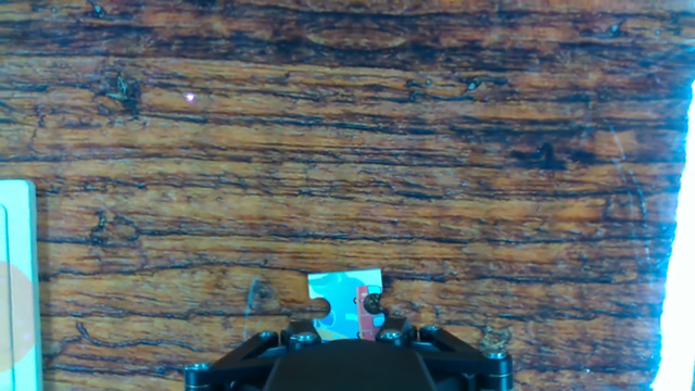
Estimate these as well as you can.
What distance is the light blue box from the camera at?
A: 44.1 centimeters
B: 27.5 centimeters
B: 27.5 centimeters
